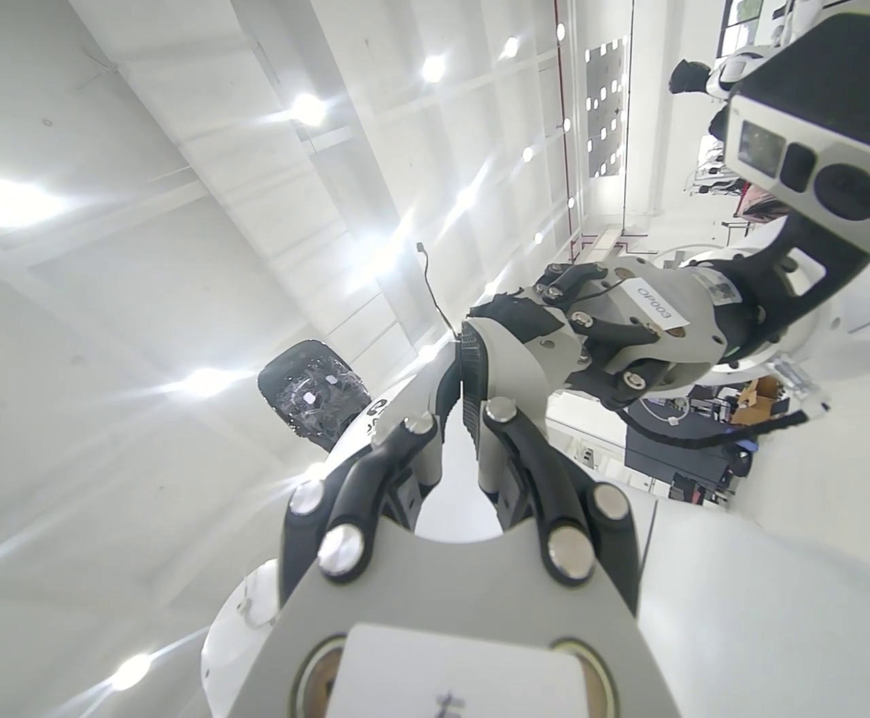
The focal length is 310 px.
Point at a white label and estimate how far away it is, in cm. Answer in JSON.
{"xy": [391, 672], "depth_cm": 4.5}
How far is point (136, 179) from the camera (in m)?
2.644
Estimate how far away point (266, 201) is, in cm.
308.8
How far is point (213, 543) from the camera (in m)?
3.554
